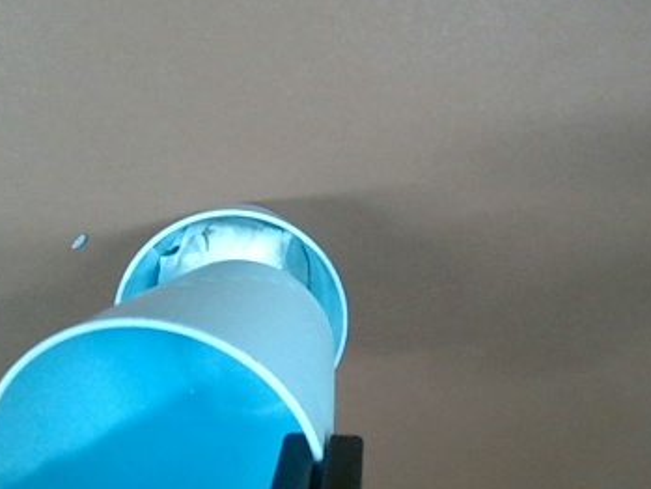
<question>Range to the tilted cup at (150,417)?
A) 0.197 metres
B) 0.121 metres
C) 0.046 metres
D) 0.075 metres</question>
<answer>A</answer>
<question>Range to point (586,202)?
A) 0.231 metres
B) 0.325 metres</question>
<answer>B</answer>
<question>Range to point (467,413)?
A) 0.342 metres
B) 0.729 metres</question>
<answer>A</answer>
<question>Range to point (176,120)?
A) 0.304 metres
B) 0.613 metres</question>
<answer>A</answer>
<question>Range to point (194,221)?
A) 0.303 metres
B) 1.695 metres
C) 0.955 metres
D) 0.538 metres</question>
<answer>A</answer>
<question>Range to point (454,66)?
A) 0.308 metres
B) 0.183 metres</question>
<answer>A</answer>
